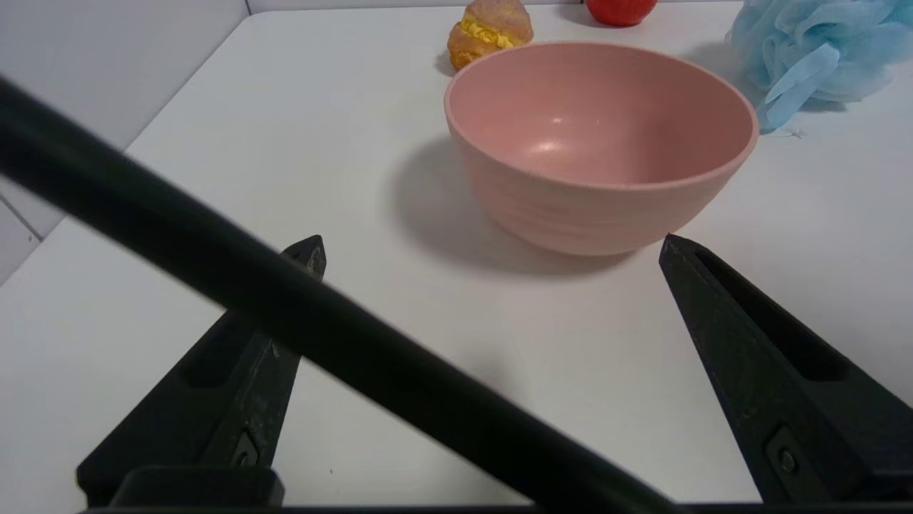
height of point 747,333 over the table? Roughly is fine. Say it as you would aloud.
eleven centimetres

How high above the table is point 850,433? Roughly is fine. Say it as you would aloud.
twelve centimetres

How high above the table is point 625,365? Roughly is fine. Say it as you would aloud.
zero centimetres

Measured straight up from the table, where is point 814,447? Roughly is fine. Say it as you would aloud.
eleven centimetres

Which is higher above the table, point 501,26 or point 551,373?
point 501,26

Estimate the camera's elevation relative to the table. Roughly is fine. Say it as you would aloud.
nineteen centimetres

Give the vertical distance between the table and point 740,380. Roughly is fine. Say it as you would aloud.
ten centimetres

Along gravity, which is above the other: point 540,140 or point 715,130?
point 715,130

